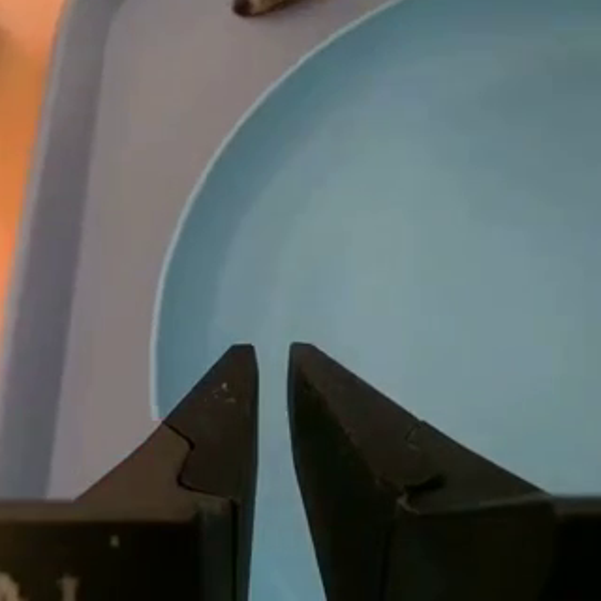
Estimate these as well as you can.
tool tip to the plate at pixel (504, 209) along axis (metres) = 0.103
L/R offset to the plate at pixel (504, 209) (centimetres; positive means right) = 8.3
